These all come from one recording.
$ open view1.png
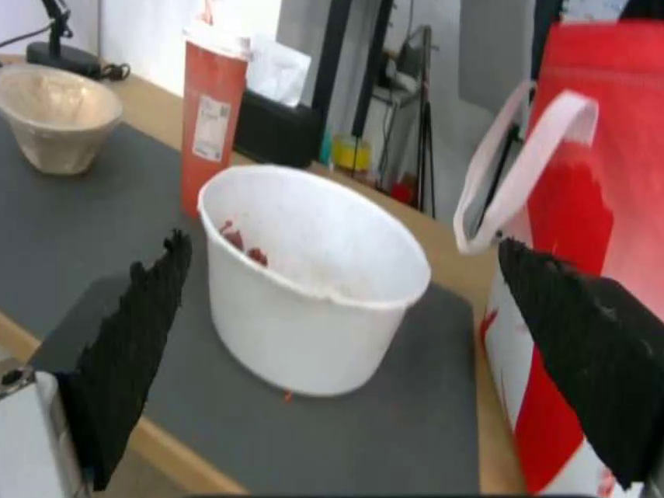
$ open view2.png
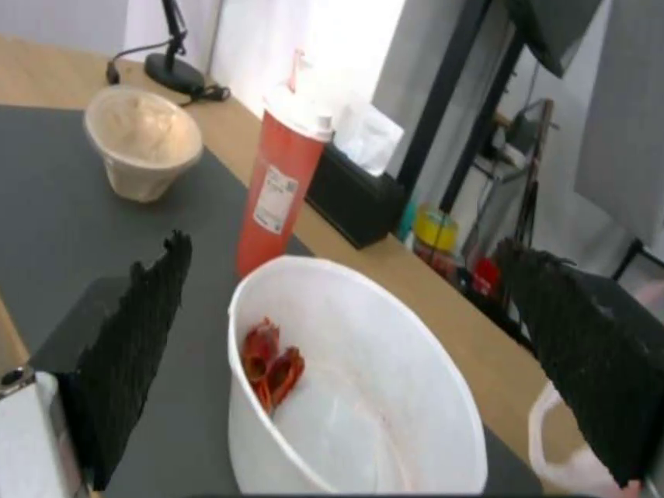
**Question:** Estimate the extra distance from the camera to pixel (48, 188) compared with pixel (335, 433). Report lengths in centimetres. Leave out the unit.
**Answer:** 6.1

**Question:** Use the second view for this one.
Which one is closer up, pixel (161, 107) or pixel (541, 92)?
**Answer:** pixel (161, 107)

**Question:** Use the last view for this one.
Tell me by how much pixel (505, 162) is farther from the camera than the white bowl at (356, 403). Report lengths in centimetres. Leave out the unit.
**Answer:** 165.2

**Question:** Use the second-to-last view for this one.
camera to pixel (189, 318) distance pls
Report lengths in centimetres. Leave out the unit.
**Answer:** 37.0

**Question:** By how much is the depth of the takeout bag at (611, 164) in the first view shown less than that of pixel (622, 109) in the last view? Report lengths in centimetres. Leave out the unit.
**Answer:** 131.0

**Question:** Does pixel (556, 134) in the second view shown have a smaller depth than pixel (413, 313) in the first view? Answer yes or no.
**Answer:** no

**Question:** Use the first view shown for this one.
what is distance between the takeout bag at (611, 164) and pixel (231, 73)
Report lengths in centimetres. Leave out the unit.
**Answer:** 38.8

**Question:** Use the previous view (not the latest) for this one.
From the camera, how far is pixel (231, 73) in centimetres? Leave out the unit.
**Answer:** 45.6

